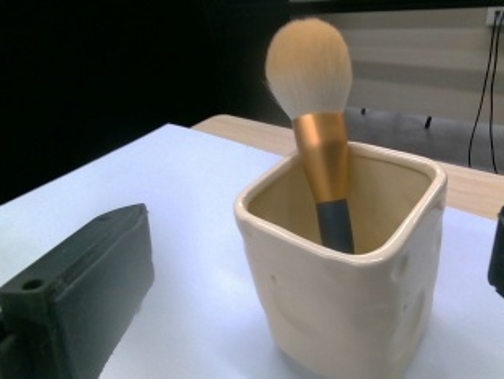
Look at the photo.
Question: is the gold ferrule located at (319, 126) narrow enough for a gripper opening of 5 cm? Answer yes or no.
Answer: Yes

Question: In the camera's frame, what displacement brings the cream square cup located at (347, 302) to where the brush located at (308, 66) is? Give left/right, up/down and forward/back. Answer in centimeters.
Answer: Left by 1.3 cm, then up by 10.3 cm, then forward by 3.1 cm

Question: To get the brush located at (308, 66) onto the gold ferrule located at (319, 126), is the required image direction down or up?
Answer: Down

